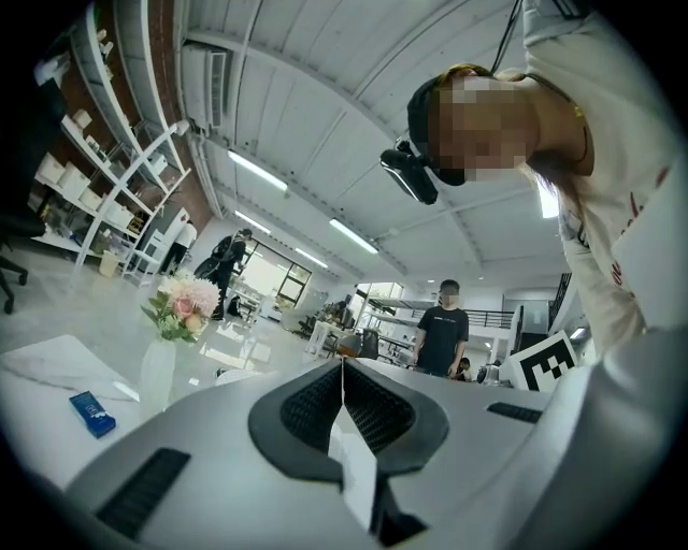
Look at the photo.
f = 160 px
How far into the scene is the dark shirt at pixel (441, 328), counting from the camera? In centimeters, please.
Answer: Maybe 144.1 centimeters.
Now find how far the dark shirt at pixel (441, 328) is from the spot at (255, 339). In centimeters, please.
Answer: Straight line: 308.4 centimeters.
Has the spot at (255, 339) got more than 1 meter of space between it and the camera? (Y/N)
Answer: Y
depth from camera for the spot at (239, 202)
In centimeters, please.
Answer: Somewhere near 395.7 centimeters.
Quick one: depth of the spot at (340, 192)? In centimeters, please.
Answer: The camera is 279.2 centimeters from the spot at (340, 192).
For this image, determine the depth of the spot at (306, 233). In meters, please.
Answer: Looks like 4.739 meters.
